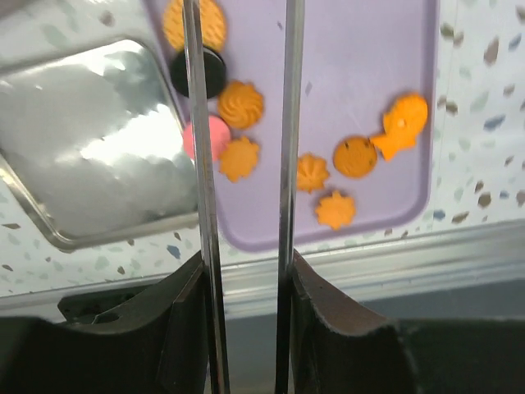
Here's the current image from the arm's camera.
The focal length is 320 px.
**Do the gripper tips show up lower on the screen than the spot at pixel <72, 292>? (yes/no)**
no

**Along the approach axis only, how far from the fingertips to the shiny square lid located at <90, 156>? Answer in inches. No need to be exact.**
6 in

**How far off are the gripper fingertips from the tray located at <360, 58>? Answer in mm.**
206 mm

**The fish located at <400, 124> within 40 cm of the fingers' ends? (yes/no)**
yes

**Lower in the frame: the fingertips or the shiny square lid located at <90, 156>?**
the fingertips

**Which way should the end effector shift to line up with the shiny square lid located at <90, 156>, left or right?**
left

